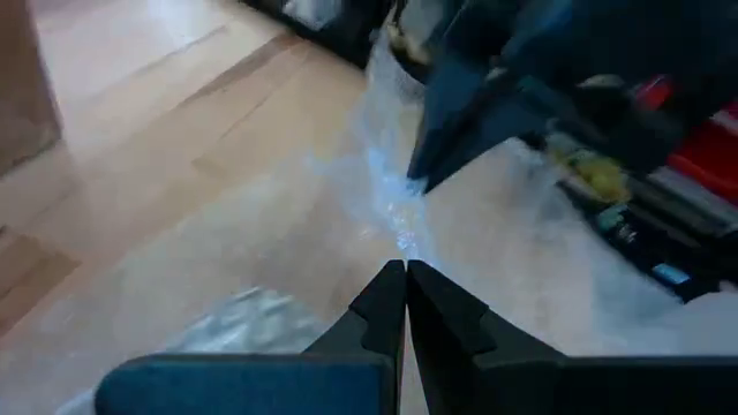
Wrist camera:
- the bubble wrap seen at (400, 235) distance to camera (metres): 0.322
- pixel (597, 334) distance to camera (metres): 0.346
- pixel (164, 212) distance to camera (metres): 0.248
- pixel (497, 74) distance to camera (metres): 0.183
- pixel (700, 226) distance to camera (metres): 0.511
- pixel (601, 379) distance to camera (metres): 0.035
